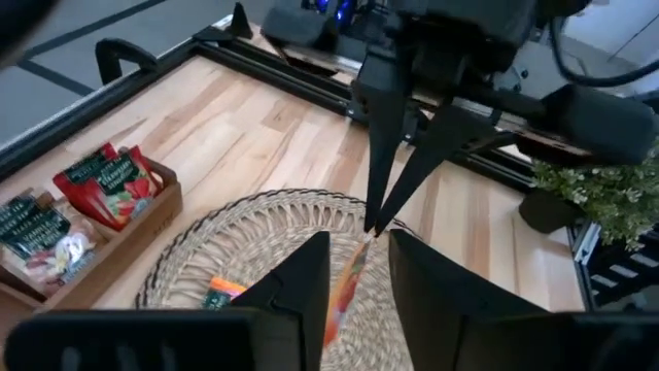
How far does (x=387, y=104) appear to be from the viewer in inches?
6.45

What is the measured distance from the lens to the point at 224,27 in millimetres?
661

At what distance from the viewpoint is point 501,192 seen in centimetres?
59.2

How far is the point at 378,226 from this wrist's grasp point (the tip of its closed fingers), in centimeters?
7.2

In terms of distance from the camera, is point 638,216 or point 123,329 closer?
point 123,329

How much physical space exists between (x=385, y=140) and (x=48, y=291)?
30.8cm

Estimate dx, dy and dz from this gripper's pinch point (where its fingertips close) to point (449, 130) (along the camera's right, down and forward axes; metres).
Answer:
(0.046, -0.047, 0.049)

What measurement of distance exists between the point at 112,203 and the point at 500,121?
1.097ft

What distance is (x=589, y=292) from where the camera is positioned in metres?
0.49

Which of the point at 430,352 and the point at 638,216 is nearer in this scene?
the point at 430,352

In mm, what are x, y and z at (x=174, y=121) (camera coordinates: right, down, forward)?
(-231, -99, 488)

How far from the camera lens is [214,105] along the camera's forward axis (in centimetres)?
53.5

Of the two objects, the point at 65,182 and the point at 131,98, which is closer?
the point at 65,182

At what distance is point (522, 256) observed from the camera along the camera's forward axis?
0.50 metres

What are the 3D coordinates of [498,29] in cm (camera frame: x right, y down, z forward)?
(6.2, -5.9, 12.3)

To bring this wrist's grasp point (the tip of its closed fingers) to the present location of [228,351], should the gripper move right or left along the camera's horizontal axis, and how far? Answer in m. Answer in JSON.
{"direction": "left", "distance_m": 0.021}

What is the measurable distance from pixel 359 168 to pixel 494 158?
27.7cm

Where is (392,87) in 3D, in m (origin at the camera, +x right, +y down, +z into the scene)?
(0.030, -0.049, 0.161)

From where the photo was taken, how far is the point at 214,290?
34.1cm

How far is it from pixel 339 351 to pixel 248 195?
0.725 feet

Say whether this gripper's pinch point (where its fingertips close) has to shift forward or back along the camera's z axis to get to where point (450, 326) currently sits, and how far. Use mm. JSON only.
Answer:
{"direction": "back", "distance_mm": 46}

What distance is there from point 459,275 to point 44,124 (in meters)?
0.52

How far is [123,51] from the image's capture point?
0.51m

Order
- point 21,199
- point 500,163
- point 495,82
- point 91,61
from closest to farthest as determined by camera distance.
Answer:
point 495,82, point 21,199, point 500,163, point 91,61

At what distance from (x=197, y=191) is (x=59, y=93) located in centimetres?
148.8

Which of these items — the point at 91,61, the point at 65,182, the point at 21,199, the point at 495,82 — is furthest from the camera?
the point at 91,61

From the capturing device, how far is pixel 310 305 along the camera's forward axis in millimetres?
68
